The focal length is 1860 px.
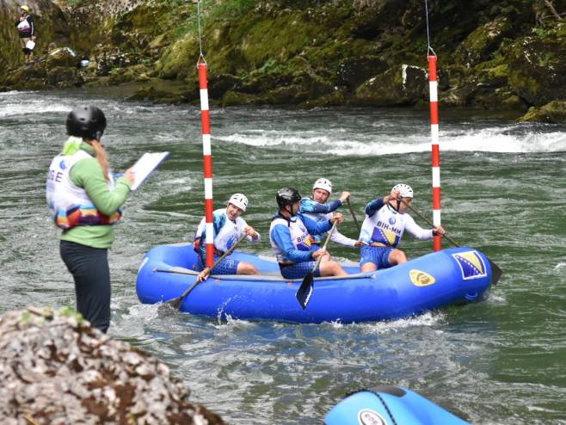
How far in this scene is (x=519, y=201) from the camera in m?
22.4

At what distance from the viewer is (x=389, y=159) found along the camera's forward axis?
94.8 feet

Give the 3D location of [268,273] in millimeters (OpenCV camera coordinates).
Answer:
(-122, 523, 16031)

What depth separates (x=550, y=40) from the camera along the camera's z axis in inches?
1357

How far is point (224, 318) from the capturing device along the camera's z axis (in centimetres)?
1438

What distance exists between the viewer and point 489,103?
124ft

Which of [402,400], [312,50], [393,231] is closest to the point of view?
[402,400]

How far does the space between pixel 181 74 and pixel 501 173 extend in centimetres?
2848

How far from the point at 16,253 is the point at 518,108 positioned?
18313mm

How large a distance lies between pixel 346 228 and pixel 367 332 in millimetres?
7261

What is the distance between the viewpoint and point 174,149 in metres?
32.8

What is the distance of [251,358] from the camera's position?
12.9 m

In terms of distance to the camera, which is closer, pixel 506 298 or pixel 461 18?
pixel 506 298

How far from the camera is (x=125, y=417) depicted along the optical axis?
5332 mm

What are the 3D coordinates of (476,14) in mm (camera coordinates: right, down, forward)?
(4438, -4557, 42719)

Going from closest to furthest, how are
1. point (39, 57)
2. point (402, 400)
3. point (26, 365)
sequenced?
point (26, 365) < point (402, 400) < point (39, 57)

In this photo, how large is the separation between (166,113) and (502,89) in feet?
28.0

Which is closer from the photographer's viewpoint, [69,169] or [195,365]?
[69,169]

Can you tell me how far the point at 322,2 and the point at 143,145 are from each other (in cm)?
1614

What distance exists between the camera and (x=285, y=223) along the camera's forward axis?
1433 cm

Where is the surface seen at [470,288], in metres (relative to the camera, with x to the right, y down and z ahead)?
(1.41, 0.57, 13.98)

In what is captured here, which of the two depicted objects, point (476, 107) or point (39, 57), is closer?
point (476, 107)

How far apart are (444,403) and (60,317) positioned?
5.60m
